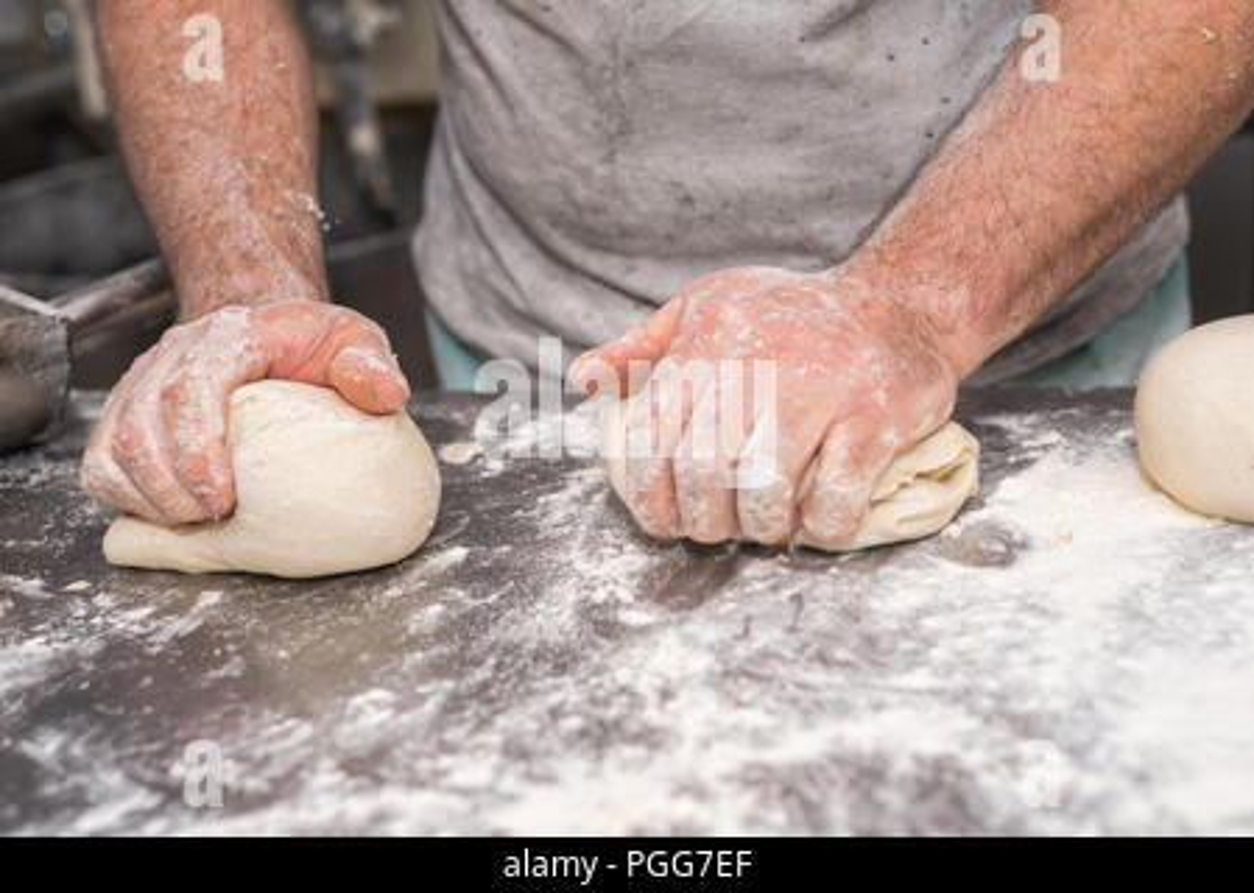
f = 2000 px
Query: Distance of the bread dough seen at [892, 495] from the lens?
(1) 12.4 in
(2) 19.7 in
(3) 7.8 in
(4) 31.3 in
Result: (4) 31.3 in
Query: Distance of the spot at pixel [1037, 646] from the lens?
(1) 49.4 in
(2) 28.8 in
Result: (2) 28.8 in
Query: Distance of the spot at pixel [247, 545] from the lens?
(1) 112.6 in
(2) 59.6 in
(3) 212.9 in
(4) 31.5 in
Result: (4) 31.5 in
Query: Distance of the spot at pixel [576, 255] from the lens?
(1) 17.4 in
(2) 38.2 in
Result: (2) 38.2 in
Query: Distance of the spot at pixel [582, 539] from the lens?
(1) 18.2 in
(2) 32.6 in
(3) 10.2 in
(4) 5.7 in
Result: (2) 32.6 in
